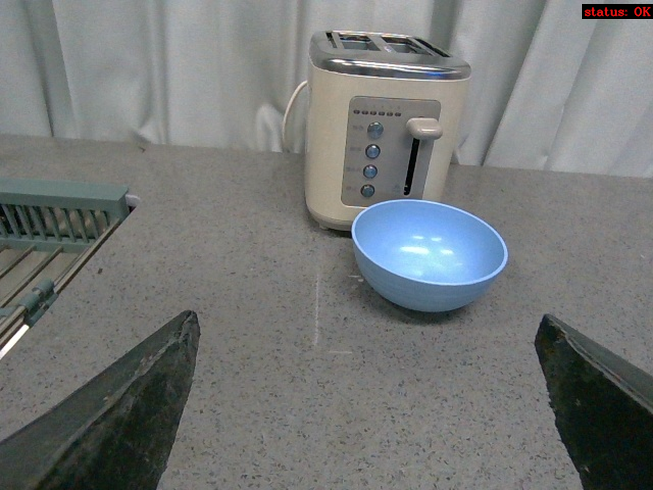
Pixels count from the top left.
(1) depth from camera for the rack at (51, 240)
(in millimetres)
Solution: 542 millimetres
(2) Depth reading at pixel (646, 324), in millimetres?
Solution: 372 millimetres
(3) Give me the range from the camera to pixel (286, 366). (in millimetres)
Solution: 305 millimetres
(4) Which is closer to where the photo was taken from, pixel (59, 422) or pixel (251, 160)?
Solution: pixel (59, 422)
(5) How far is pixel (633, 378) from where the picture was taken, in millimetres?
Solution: 74 millimetres
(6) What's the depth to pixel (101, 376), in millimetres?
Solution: 74 millimetres
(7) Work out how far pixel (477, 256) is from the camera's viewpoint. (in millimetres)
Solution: 390 millimetres
